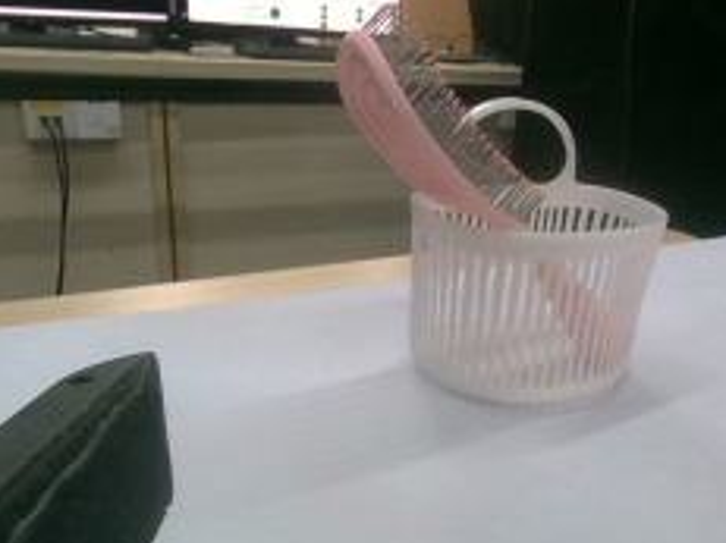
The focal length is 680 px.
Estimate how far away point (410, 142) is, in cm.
28.9
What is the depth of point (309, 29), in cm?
177.4
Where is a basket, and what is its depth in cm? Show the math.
Pixel: (526, 296)
Edges: (411, 224), (645, 288)
Apparent size = √((645 - 411)² + (288 - 224)²) = 243 px
Actual size ≈ 12.2 cm
Distance from the camera = focal length × actual size / apparent size = 680 × 12.2 / 243 = 34.1 cm
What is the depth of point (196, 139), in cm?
147.2
